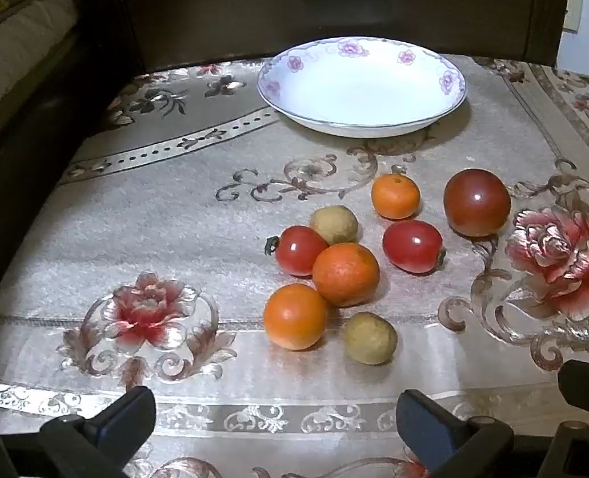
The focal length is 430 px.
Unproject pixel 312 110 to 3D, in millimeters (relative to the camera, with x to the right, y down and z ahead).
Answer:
(16, -111, 357)

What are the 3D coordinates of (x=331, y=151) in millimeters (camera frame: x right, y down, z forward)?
(28, -69, 327)

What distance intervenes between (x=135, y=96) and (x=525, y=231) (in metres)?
0.396

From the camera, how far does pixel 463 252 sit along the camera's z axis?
246mm

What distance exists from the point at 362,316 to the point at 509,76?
1.190 ft

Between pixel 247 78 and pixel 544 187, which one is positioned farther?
pixel 247 78

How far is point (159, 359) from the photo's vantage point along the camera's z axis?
0.684 ft

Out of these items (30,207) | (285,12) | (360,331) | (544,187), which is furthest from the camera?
(285,12)

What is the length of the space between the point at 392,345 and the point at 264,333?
6.7cm

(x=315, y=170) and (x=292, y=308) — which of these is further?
(x=315, y=170)

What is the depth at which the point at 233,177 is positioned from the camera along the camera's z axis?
0.313m

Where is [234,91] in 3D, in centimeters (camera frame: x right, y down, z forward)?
(-5.8, -15.0, 40.9)

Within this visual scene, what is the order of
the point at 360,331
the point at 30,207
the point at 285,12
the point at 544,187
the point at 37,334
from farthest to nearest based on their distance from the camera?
the point at 285,12 → the point at 30,207 → the point at 544,187 → the point at 37,334 → the point at 360,331

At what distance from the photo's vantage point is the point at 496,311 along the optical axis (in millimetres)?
214

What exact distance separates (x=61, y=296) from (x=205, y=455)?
5.67 inches

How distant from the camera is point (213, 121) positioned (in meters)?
0.373

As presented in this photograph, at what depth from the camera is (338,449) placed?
172 mm

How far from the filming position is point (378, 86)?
0.382 metres

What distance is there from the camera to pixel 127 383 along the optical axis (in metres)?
0.199

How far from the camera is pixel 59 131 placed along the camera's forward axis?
356 mm

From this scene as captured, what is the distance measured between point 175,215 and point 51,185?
144 mm

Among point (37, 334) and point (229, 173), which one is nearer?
point (37, 334)

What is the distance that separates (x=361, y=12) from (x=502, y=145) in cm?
20.9
